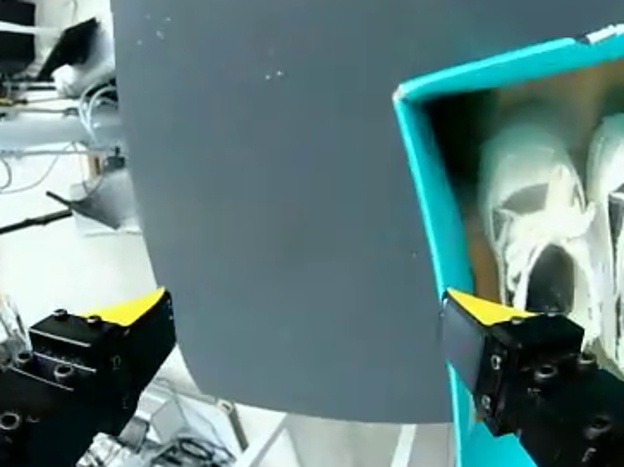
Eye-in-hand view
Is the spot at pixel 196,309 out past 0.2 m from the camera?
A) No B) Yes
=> B
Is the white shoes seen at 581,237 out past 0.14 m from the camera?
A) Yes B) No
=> A
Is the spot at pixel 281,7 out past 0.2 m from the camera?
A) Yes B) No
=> A
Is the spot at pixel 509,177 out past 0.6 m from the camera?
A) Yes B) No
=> B
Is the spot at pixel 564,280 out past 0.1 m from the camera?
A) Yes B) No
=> A
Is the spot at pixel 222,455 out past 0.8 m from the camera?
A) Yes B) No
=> A
